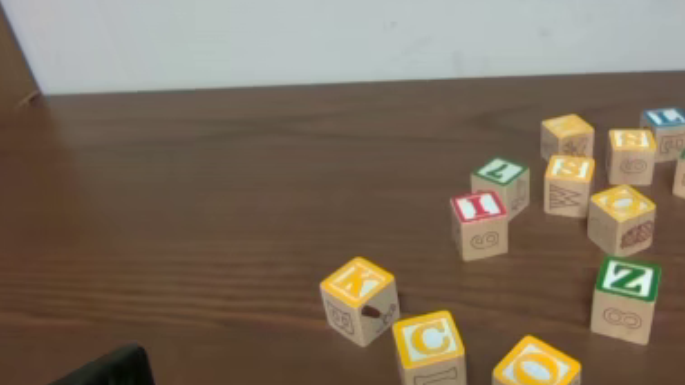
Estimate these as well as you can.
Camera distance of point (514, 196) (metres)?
0.381
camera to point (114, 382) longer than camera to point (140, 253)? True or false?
False
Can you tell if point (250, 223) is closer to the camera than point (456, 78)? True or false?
True
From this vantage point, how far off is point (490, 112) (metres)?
0.527
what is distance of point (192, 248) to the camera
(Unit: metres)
0.426
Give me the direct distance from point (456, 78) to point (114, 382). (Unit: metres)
0.555
